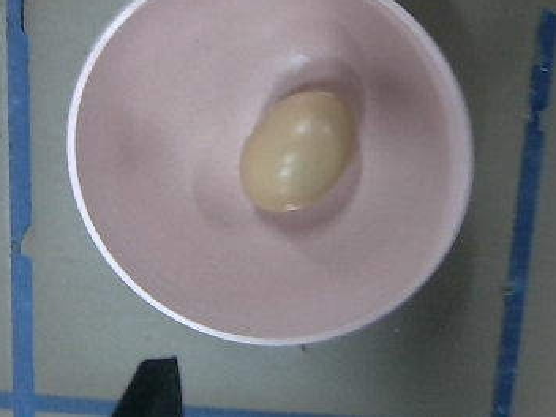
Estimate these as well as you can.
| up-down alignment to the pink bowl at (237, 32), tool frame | Up 3 inches. |
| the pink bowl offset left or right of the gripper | Left 2 inches. |
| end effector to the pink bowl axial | 6 inches. |
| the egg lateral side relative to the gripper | Left. |
